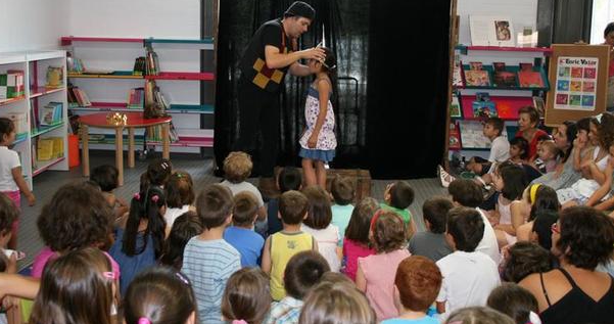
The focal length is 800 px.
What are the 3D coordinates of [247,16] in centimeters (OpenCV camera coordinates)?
(-59, -144, 790)

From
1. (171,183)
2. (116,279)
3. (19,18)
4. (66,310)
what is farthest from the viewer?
(19,18)

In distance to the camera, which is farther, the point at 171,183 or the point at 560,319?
the point at 171,183

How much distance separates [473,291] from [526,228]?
1.15 meters

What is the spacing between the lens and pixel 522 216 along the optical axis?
186 inches

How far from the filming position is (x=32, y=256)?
5.40 meters

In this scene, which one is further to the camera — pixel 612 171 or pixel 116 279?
pixel 612 171

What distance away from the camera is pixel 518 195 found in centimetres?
503

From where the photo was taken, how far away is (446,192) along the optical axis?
7604 mm

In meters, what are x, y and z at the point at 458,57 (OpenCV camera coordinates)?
(1.61, -1.11, 8.52)

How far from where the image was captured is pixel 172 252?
3.70 meters

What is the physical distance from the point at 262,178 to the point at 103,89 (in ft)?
10.2

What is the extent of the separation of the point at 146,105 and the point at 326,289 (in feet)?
20.3

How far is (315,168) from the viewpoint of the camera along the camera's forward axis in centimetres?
666

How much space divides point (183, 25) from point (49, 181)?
2404 mm

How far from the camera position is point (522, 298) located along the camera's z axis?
8.51 ft

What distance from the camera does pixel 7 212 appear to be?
3503 millimetres

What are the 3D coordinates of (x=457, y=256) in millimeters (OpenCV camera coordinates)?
(634, 397, 3365)

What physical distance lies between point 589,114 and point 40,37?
18.9 feet

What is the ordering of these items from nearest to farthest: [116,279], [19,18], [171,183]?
[116,279] → [171,183] → [19,18]

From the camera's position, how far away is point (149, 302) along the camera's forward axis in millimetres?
2060

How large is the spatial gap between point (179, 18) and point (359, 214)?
5.69m

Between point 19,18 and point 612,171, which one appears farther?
point 19,18
